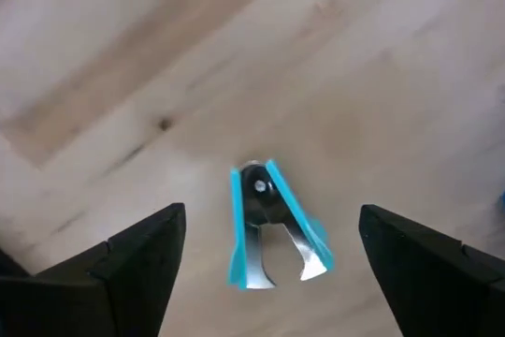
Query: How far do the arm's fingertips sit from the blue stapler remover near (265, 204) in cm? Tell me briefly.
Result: Around 2.4 cm, I'd say.
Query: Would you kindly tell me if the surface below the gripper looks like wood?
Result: Yes, it looks like wood.
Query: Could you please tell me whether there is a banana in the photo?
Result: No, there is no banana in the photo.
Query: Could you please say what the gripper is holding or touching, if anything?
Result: The gripper is not holding or touching anything.
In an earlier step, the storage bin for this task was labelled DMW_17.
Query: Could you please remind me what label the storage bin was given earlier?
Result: The storage bin was labelled DMW_17.
